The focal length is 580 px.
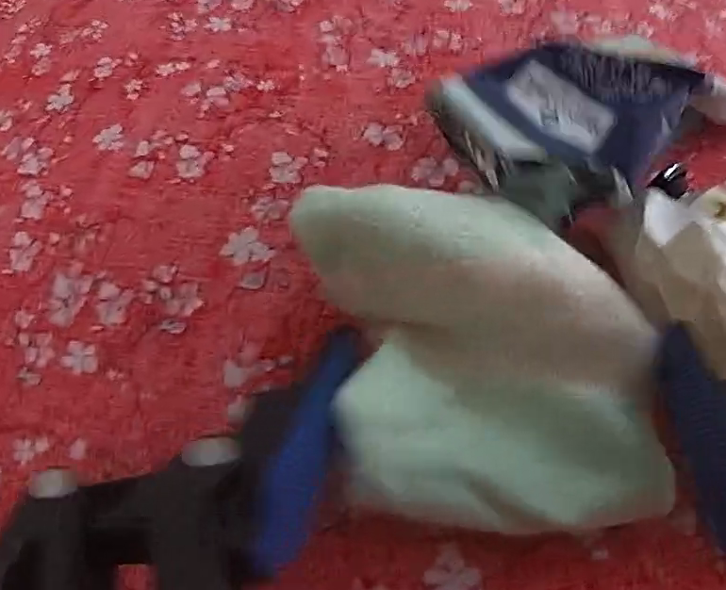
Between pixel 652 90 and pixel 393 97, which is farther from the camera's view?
pixel 393 97

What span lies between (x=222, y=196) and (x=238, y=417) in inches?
2.53

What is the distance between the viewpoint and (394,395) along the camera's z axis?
0.117 m

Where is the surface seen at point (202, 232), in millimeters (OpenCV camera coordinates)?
(-45, -16, 158)

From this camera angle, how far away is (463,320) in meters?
0.116

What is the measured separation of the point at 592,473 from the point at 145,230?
13.1 centimetres

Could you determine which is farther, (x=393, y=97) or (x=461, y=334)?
(x=393, y=97)

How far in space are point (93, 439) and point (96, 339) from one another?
0.027 m

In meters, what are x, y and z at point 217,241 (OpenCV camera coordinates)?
(-0.040, -0.013, 0.156)

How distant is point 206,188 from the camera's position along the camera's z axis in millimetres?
165

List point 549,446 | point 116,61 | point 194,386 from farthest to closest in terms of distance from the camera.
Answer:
point 116,61
point 194,386
point 549,446

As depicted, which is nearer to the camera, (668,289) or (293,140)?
(668,289)

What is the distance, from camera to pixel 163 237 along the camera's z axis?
158mm

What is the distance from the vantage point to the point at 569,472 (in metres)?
0.107

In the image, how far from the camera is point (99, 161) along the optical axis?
172 millimetres

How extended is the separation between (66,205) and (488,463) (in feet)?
0.463

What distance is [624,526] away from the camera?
4.53 inches

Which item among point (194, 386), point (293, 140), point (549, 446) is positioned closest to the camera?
point (549, 446)

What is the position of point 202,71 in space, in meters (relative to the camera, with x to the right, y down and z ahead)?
(-0.060, -0.076, 0.191)

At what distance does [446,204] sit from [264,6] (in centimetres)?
14.2

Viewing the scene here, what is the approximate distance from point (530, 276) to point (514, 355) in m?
0.017

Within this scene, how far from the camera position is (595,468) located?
106 millimetres

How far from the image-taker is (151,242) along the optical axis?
157mm
